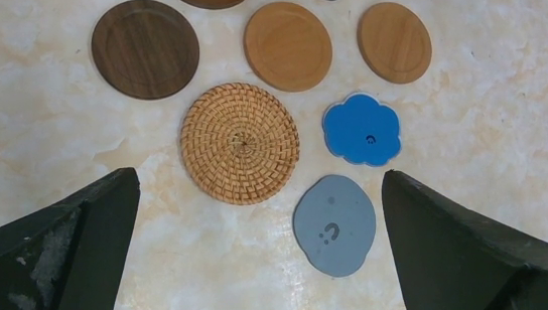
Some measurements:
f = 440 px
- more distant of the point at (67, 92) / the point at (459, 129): The point at (459, 129)
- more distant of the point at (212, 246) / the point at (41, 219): The point at (212, 246)
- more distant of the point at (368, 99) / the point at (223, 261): The point at (368, 99)
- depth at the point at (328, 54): 42.6cm
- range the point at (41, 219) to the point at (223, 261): 27.9cm
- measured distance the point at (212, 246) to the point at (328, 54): 21.3cm
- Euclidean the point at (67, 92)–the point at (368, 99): 27.8cm
